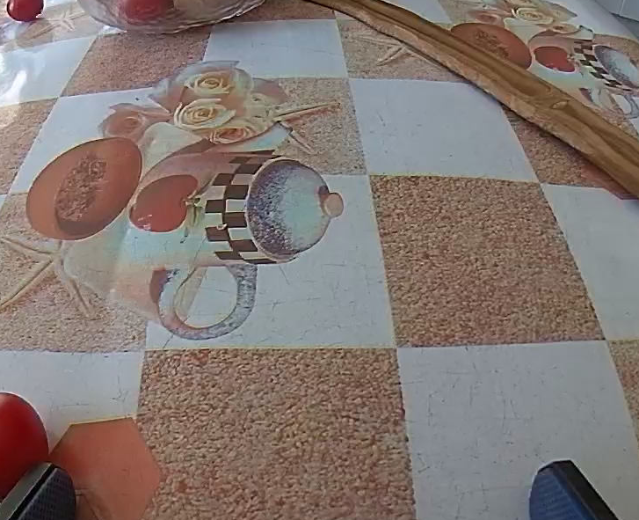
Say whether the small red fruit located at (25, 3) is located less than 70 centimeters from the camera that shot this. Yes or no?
Yes.

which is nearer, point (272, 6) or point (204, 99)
Point (204, 99).

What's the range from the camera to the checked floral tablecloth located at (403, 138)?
~19.1 centimeters.

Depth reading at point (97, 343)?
~13.1 centimeters.

